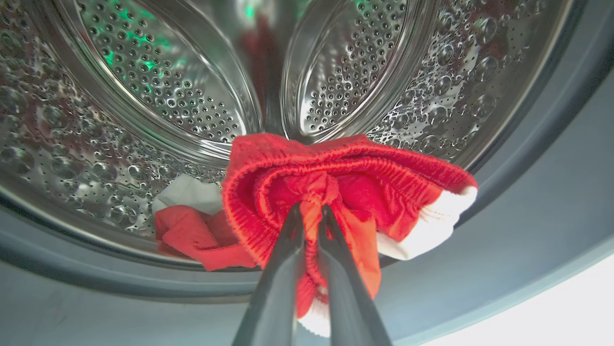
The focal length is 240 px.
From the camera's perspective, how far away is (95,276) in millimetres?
148

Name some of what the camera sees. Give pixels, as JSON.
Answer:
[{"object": "clothes", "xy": [268, 168]}]
